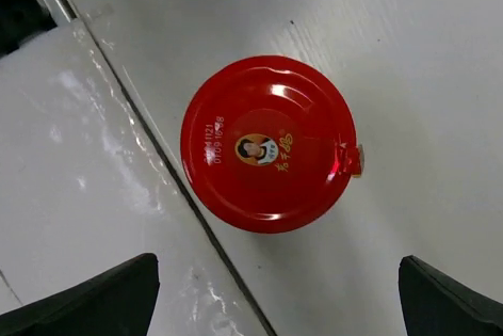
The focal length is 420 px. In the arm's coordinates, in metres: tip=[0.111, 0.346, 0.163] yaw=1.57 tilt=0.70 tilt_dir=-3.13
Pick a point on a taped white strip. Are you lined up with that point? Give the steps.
Taped white strip: at (103, 227)
Where the gripper would land if lowered vertically: (287, 202)
Gap right in the image ≈ -0.130 m
Gap up in the image ≈ -0.017 m
Image right, in the arm's axes = (cos(yaw), sin(yaw)) = (cos(1.57), sin(1.57)) = (0.001, 1.000)
Image up, in the arm's axes = (-sin(yaw), cos(yaw)) = (-1.000, 0.001)
Move = gap right × image right + gap up × image up = -0.130 × (0.001, 1.000) + (-0.017) × (-1.000, 0.001) = (0.017, -0.130) m
New position = tip + move = (0.111, 0.346) + (0.017, -0.130) = (0.128, 0.216) m
Distance to move = √(0.017² + (-0.130)²) = 0.131 m
Lined up (within 0.02 m)? 0.131 ≥ 0.02, so no
